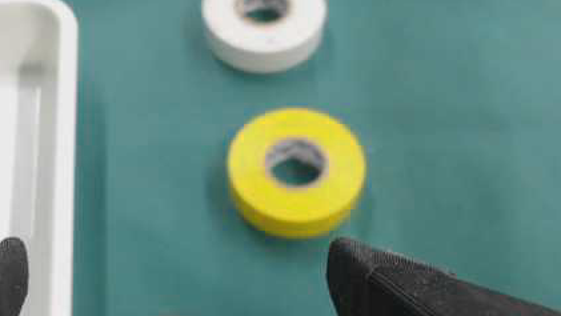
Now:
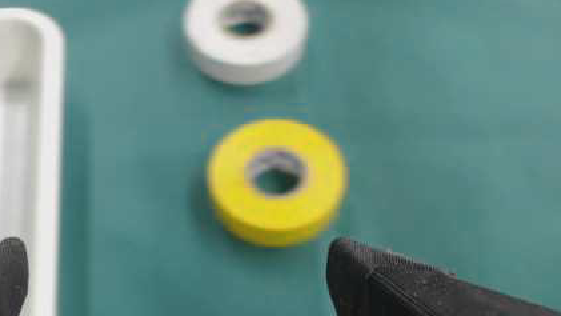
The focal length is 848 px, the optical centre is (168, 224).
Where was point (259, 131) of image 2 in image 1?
[279, 120]
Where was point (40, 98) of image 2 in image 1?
[55, 84]
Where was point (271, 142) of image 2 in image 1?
[290, 131]
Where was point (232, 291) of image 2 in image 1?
[251, 282]
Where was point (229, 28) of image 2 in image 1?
[248, 14]
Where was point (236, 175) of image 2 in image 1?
[256, 165]
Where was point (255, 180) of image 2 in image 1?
[275, 171]
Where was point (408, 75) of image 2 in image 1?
[429, 65]
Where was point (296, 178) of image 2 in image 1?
[316, 169]
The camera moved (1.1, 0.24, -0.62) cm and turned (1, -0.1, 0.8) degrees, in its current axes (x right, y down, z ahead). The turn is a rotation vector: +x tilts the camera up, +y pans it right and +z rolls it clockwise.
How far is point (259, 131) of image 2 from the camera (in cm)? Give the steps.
Match in image 1: (279, 120)
Lens distortion: small
Without the rotation = (279, 120) rotated by (-1, 0.1, -0.8) degrees = (279, 133)
Parallax in x = 279 - 259 = 20 px
Pixels from centre = 279 - 168 = 111 px
Depth = (focal length * move right - pixels from centre * move ahead) / parallax = (848 * 1.1 - 111 * (-0.62)) / 20 = (932.8 - (-68.82)) / 20 = 1001.62 / 20 = 50.1 cm
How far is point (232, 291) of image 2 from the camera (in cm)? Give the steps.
Match in image 1: (251, 282)
Lens distortion: small
Without the rotation = (251, 282) rotated by (-1, 0.1, -0.8) degrees = (254, 296)
Parallax in x = 254 - 232 = 22 px
Pixels from centre = 254 - 168 = 86 px
Depth = (focal length * move right - pixels from centre * move ahead) / parallax = (848 * 1.1 - 86 * (-0.62)) / 22 = (932.8 - (-53.32)) / 22 = 986.12 / 22 = 44.8 cm
